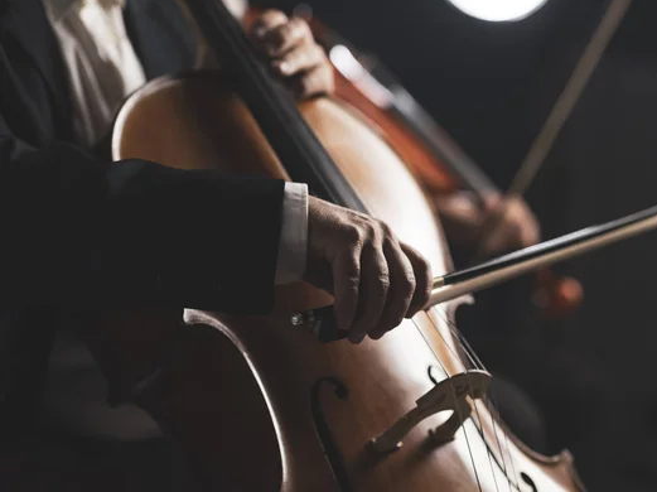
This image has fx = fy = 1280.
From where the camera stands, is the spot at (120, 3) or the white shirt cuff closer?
white shirt cuff
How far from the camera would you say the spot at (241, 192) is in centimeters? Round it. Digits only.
98
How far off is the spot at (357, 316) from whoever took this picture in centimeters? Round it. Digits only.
94
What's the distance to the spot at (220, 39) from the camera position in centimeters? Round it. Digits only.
126
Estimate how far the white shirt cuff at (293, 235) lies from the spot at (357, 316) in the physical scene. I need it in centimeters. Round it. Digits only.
8
